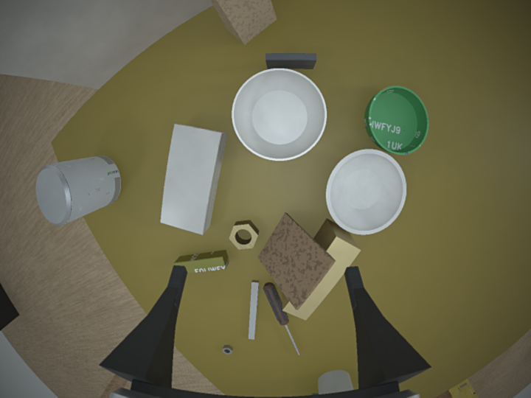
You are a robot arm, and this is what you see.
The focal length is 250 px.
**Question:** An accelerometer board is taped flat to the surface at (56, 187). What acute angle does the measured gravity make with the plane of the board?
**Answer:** 90 degrees.

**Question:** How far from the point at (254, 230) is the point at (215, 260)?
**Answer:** 6.5 cm.

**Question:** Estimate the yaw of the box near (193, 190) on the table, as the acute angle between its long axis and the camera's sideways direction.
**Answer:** 77 degrees.

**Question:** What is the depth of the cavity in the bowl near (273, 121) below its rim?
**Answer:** 3.8 cm.

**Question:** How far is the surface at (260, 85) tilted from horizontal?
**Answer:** 65 degrees.

